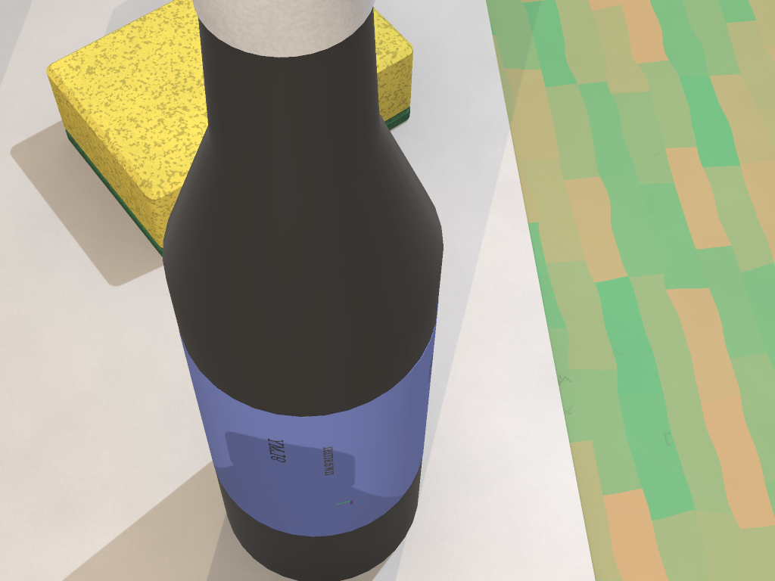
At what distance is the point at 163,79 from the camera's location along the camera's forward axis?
1.375 ft

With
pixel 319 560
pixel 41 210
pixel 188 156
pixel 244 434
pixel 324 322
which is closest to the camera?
pixel 324 322

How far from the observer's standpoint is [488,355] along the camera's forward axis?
411 mm

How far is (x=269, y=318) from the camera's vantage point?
0.24 metres

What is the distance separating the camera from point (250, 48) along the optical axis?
0.20 m

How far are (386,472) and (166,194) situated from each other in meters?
0.13

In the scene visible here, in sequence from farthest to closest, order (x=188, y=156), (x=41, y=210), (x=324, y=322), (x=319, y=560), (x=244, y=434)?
(x=41, y=210) > (x=188, y=156) > (x=319, y=560) > (x=244, y=434) > (x=324, y=322)

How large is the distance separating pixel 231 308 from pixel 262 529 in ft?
0.38

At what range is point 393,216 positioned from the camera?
0.24m

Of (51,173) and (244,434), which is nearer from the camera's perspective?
(244,434)

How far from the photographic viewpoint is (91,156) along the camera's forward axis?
43.5 cm

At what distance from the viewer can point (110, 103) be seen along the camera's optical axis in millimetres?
414

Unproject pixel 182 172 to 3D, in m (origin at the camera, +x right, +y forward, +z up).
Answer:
(-0.066, 0.400, 0.038)

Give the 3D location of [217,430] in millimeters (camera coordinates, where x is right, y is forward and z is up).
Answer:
(-41, 302, -34)

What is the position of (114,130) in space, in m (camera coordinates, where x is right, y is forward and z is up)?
(-0.089, 0.408, 0.052)

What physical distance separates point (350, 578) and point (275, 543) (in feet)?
0.11

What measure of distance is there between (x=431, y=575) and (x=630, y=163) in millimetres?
171

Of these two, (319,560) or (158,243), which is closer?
(319,560)

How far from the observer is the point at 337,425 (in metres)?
0.28

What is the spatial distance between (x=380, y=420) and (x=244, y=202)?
77mm

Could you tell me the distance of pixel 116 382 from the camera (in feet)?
1.33

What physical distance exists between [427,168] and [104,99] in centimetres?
11.6
